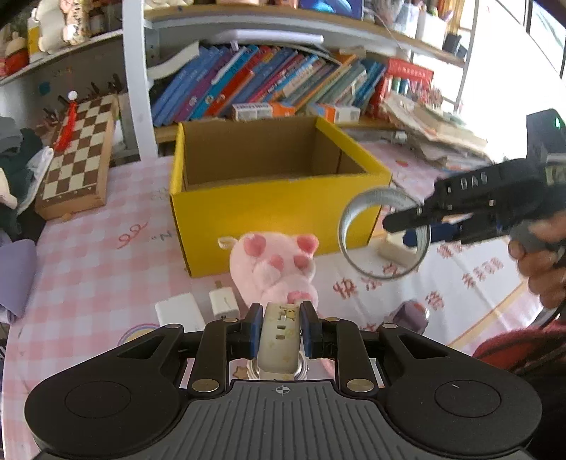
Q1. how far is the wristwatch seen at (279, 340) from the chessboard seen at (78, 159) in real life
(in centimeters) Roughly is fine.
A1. Approximately 49 cm.

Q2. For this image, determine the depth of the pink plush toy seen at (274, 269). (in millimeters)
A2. Approximately 232 mm.

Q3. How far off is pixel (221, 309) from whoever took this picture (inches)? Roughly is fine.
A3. Approximately 10 in.

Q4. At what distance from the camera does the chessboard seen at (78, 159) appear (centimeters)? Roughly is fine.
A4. Approximately 36 cm.

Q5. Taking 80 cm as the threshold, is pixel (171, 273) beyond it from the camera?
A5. No.

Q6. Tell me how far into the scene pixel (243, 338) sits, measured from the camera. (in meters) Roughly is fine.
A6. Approximately 0.09 m.

